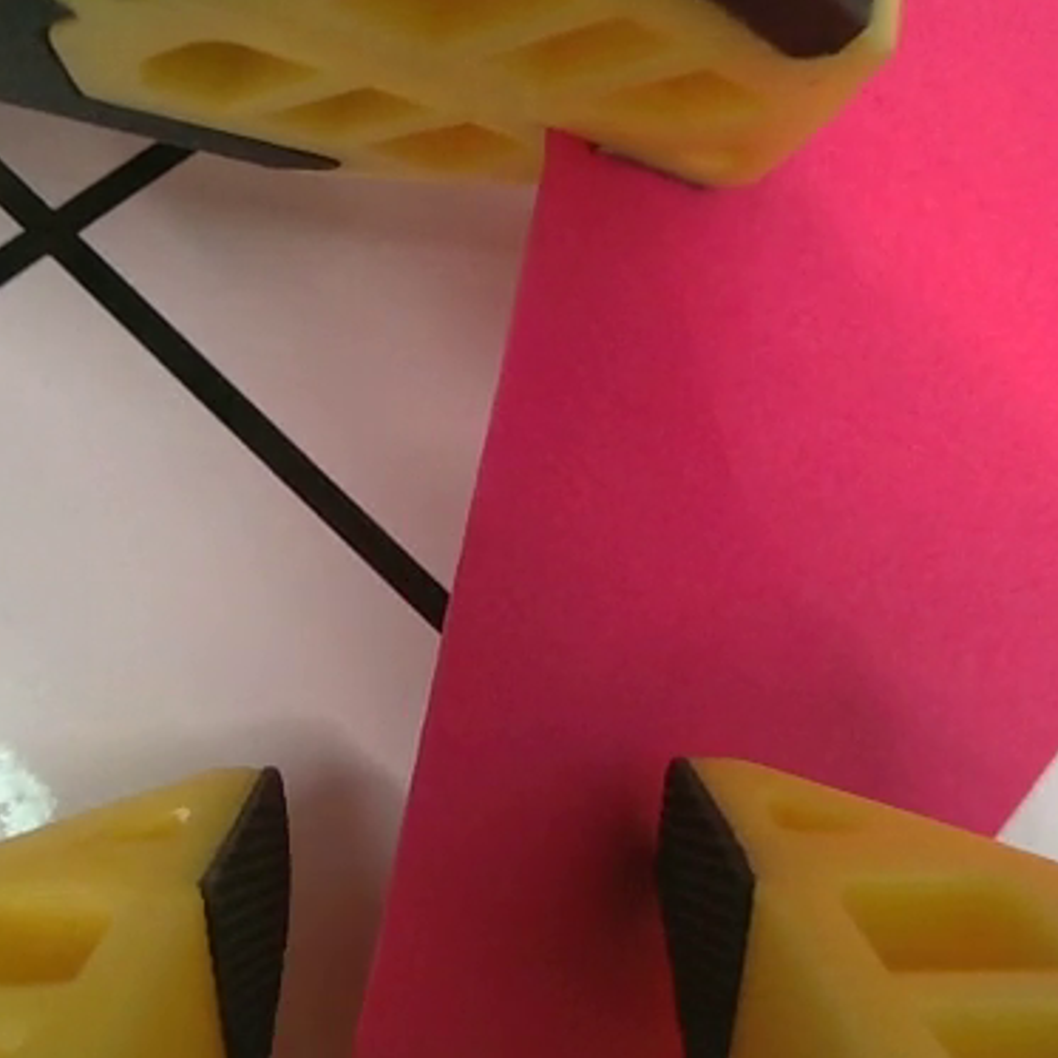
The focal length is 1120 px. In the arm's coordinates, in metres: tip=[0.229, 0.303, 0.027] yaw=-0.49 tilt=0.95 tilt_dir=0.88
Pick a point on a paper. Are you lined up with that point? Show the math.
Paper: at (872, 441)
Going straight down, the gripper lands at: (456, 834)
Offset right in the image: about 0.041 m
Offset up in the image: about 0.036 m
Image right, in the arm's axes = (cos(yaw), sin(yaw)) = (cos(-0.49), sin(-0.49)) = (0.882, -0.471)
Image up, in the arm's axes = (-sin(yaw), cos(yaw)) = (0.471, 0.882)
Move = offset right * image right + offset up * image up = 0.041 * (0.882, -0.471) + 0.036 * (0.471, 0.882) = (0.053, 0.012) m
Goal = tip + move = (0.229, 0.303) + (0.053, 0.012) = (0.282, 0.315) m
Distance to move = sqrt(0.053^2 + 0.012^2) = 0.054 m
Lined up (within 0.02 m)? 0.054 >= 0.02, so no
